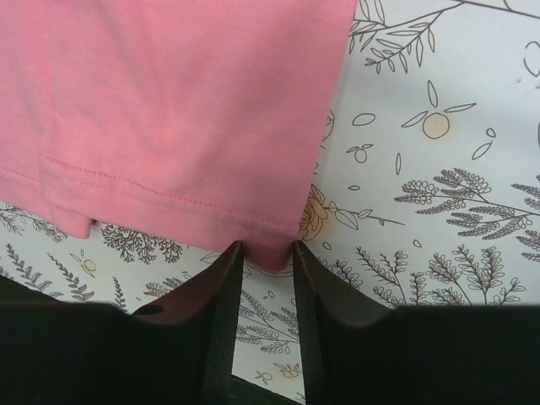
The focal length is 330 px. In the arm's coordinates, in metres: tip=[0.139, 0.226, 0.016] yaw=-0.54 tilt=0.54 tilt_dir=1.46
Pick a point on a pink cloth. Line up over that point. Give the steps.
Pink cloth: at (165, 118)
Spot straight below the gripper: (267, 248)
Gap right in the picture ≈ -0.044 m
Gap up in the picture ≈ 0.055 m
Picture right, in the arm's axes = (cos(yaw), sin(yaw)) = (cos(-0.54), sin(-0.54)) = (0.858, -0.514)
Picture up, in the arm's axes = (-sin(yaw), cos(yaw)) = (0.514, 0.858)
Move = gap right × picture right + gap up × picture up = -0.044 × (0.858, -0.514) + 0.055 × (0.514, 0.858) = (-0.009, 0.070) m
New position = tip + move = (0.139, 0.226) + (-0.009, 0.070) = (0.130, 0.296) m
Distance to move = √((-0.009)² + 0.070²) = 0.071 m
Lined up to begin with (within 0.02 m)? 0.071 ≥ 0.02, so no
